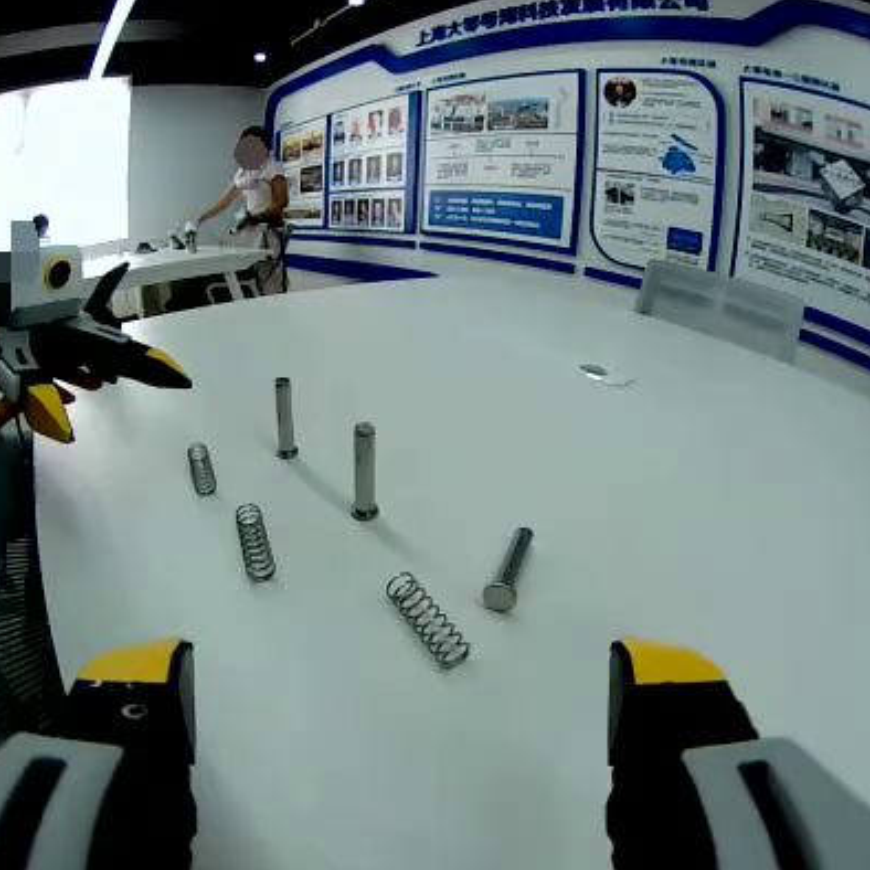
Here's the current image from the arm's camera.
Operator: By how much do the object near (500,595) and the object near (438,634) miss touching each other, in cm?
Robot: 2
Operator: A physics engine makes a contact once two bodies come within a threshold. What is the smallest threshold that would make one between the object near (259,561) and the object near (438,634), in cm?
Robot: 6
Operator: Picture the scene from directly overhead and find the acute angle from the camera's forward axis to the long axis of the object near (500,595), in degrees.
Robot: 15
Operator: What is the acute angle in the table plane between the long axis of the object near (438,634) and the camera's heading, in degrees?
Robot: 32
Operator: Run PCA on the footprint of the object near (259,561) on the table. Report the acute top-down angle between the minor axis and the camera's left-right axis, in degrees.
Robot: 28
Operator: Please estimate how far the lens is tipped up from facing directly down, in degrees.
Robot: 64
